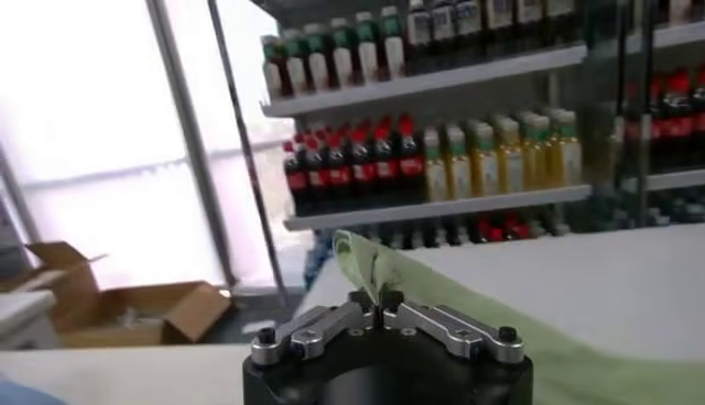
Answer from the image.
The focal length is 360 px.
(1) Give the 3D distance separating the point at (x=71, y=91) and the point at (x=655, y=230).
Solution: 244 centimetres
(2) Camera distance of the point at (x=469, y=237)?
Solution: 118 centimetres
(3) Which has the larger distance to the camera, the point at (x=66, y=205) or the point at (x=432, y=175)?
Solution: The point at (x=66, y=205)
(4) How much greater is the camera distance to the point at (x=71, y=91) than to the point at (x=655, y=230)?
Solution: 133 centimetres
(5) quick q: the point at (x=263, y=283) under 93 centimetres from the cam? (yes/no)
Solution: No
(6) Estimate how far the point at (x=469, y=237) lies from the point at (x=43, y=76) in the physical scene.
Solution: 224 centimetres
